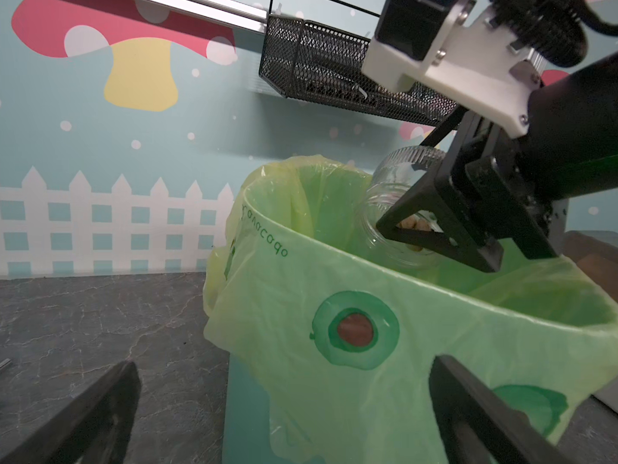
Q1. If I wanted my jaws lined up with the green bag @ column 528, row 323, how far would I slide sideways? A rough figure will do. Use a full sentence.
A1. To line the gripper up with the green bag @ column 528, row 323, it needs to move 10 cm right.

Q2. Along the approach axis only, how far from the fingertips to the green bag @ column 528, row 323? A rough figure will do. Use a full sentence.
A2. The forward offset of the green bag @ column 528, row 323 from the gripper's fingertips along the tool axis is 2 cm.

